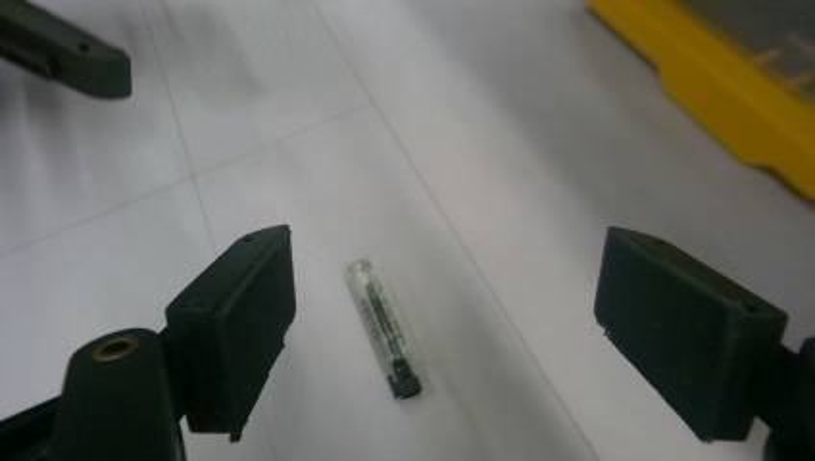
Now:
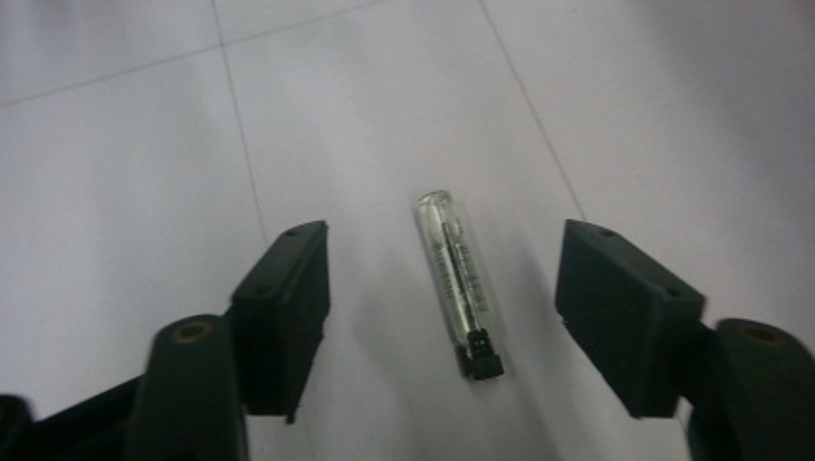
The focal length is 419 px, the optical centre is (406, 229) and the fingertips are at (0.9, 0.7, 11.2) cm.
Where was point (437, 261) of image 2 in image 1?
[364, 311]
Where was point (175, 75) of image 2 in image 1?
[159, 203]
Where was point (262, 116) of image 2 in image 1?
[226, 224]
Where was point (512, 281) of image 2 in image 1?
[427, 323]
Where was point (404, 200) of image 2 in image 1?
[337, 272]
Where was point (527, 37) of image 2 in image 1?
[419, 138]
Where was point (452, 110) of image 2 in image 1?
[368, 199]
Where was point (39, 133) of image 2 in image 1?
[52, 263]
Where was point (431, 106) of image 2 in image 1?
[352, 199]
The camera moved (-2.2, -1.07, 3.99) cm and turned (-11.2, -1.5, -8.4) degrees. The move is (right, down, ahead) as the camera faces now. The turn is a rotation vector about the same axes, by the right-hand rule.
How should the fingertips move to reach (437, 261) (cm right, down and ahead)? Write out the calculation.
Match in image 1: (364, 311)
Lens distortion: small
Without the rotation = (364, 311) rotated by (11.2, 1.5, 8.4) degrees = (370, 222)
Parallax in x = 370 − 437 = -67 px
Pixels from centre = 370 − 406 = -36 px
Depth = (focal length × move right − pixels from centre × move ahead) / parallax = (419 × (-2.2) − (-36) × 3.99) / (-67) = (-921.8 − (-143.64)) / (-67) = -778.16 / (-67) = 11.6 cm
Right of the camera = (x − centre x) × depth / focal length = (437 − 406) × 11.6 / 419 = 0.9 cm
Down from the camera = (y − centre y) × depth / focal length = (261 − 229) × 11.6 / 419 = 0.9 cm
From the fingertips = (right, down, depth) − fingertips = (0.9, 0.9, 11.6) − (0.9, 0.7, 11.2) = (0.0, 0.2, 0.4) cm
Between the fingers? yes
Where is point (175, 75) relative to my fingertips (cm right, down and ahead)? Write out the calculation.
Match in image 1: (159, 203)
Lens distortion: small
Without the rotation = (159, 203) rotated by (11.2, 1.5, 8.4) degrees = (177, 83)
Parallax in y = 83 − 75 = 8 px, too small to triangulate
Estimated depth ≈ 14.3 cm
Right of the camera = (x − centre x) × depth / focal length = (175 − 406) × 14.3 / 419 = -7.9 cm
Down from the camera = (y − centre y) × depth / focal length = (75 − 229) × 14.3 / 419 = -5.3 cm
From the fingertips = (right, down, depth) − fingertips = (-7.9, -5.3, 14.3) − (0.9, 0.7, 11.2) = (-8.8, -6.0, 3.1) cm
Between the fingers? no
